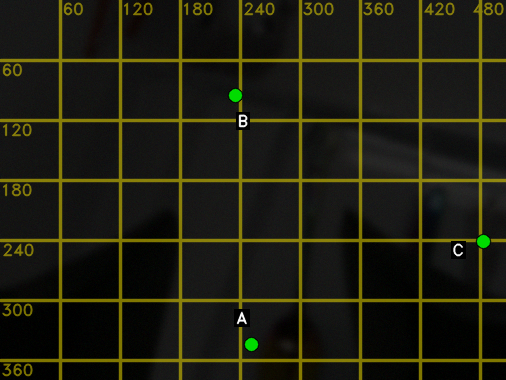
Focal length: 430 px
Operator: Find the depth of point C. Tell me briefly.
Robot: 0.269 m or so.
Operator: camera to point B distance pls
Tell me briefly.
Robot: Estimated at 0.355 m.
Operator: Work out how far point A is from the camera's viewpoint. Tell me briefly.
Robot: Close to 0.322 m.
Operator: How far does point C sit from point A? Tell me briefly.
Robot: Close to 0.177 m.
